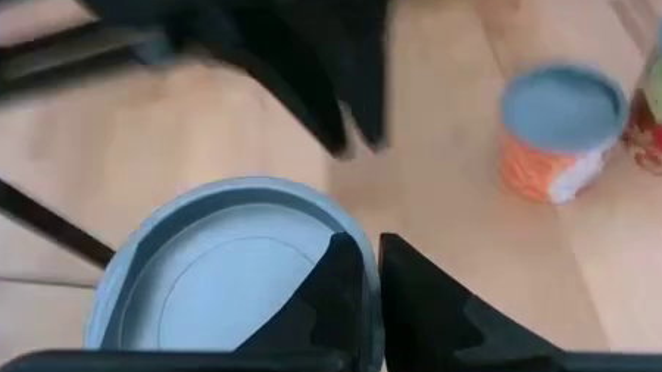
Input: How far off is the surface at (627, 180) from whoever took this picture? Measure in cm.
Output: About 28.5 centimetres.
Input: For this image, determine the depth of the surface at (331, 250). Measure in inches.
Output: About 3.8 inches.
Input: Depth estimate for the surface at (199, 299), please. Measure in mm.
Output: About 115 millimetres.
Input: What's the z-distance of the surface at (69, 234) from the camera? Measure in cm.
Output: About 19.5 centimetres.
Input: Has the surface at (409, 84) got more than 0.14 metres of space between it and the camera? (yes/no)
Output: Yes.
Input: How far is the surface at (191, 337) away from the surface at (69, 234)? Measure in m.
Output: About 0.114 metres.
